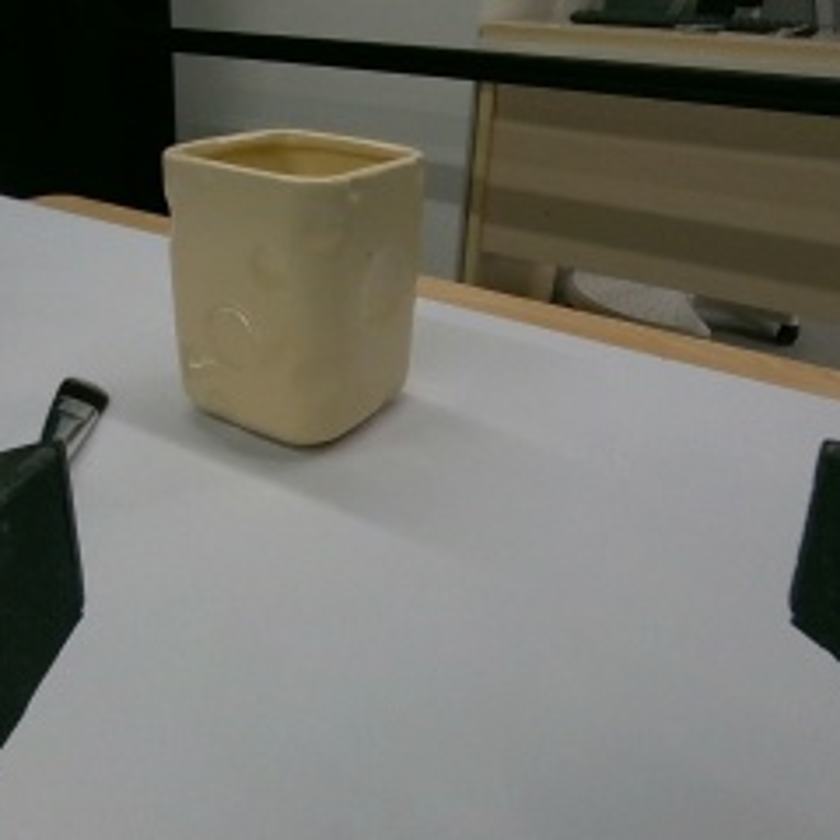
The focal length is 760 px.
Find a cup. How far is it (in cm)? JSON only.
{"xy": [299, 201], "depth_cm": 25.3}
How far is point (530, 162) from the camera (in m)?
1.44
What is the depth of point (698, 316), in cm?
194.7
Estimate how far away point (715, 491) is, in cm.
29.3
